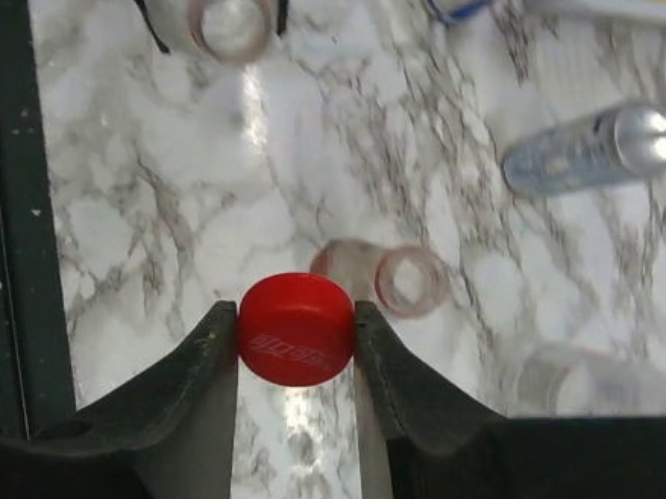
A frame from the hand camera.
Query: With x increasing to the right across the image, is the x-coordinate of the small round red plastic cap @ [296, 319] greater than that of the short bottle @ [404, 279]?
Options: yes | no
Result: no
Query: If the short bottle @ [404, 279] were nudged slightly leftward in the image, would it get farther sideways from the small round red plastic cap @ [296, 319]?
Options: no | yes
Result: no
